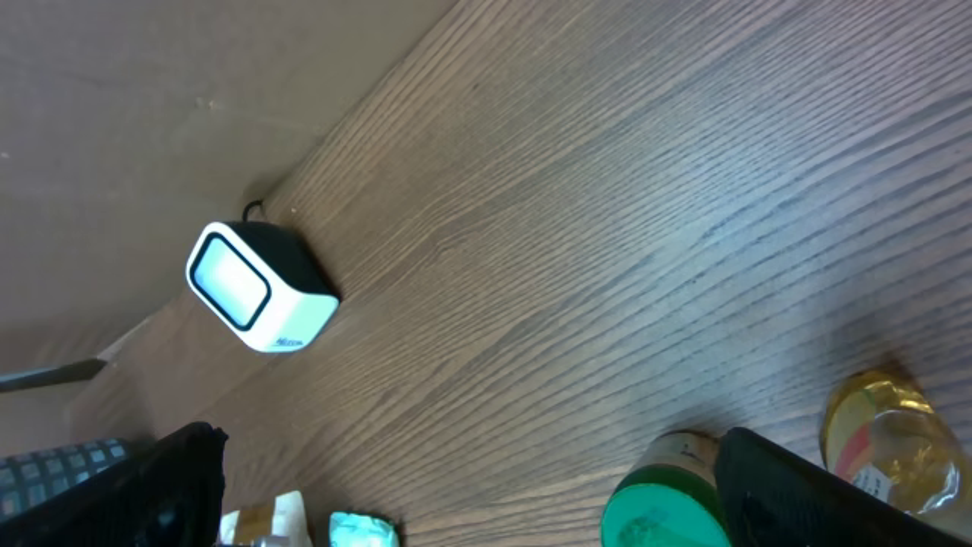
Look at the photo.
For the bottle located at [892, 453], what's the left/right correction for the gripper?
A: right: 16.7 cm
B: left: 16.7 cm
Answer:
A
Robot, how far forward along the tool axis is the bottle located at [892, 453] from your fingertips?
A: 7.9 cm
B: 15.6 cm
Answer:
A
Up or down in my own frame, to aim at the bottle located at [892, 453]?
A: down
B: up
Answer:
A
